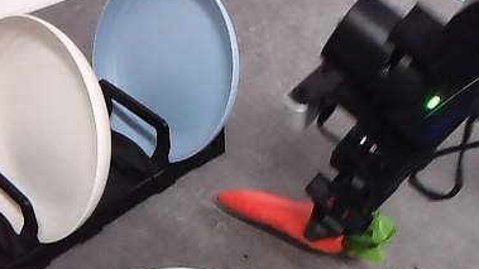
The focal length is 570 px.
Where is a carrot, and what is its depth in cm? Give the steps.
Position in the image: (281, 214)
Endpoints: (277, 231), (290, 198)
Apparent size = sqrt((290 - 277)^2 + (231 - 198)^2) = 35 px
Real size ≈ 3.5 cm
Depth = focal length * real size / apparent size = 570 * 3.5 / 35 = 57.0 cm
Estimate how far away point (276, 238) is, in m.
0.566
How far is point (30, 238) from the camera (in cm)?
50.6
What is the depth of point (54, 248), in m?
0.524
